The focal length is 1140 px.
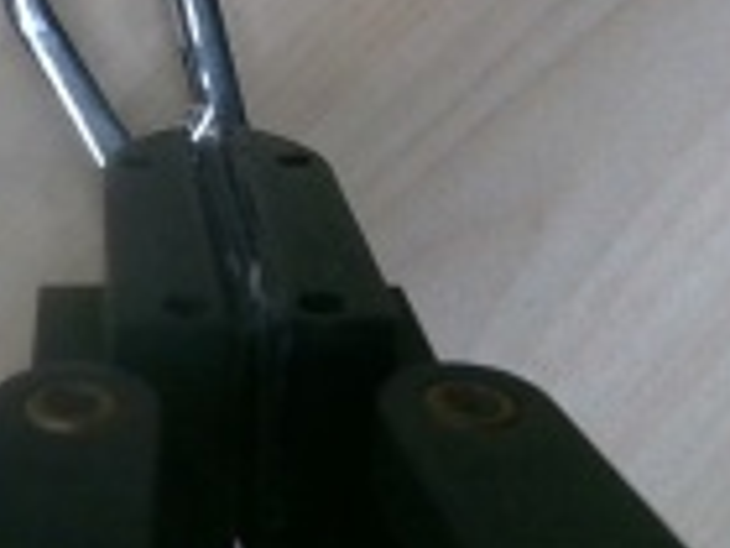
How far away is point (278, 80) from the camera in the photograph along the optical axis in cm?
13.9

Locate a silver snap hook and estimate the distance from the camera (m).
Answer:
[117,18], 0.131 m

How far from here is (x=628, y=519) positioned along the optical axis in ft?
0.225

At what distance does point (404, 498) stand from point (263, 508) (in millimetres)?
17

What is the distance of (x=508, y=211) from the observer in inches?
5.98

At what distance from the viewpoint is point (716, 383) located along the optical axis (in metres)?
0.167

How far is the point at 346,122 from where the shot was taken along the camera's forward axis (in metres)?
0.143

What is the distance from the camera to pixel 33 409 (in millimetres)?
72

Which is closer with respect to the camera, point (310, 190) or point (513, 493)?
point (513, 493)

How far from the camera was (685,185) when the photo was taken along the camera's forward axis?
159mm

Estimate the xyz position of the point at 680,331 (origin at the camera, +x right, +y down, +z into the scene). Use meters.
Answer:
(0.040, 0.007, 0.163)

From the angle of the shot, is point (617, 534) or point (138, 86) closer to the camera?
point (617, 534)

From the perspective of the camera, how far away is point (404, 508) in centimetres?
7.3

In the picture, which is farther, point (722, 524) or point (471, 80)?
point (722, 524)

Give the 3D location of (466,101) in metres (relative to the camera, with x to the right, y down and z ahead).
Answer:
(0.012, -0.022, 0.147)

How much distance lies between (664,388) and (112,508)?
0.371 ft

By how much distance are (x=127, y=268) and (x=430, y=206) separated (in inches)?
2.68

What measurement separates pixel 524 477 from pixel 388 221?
7.8cm
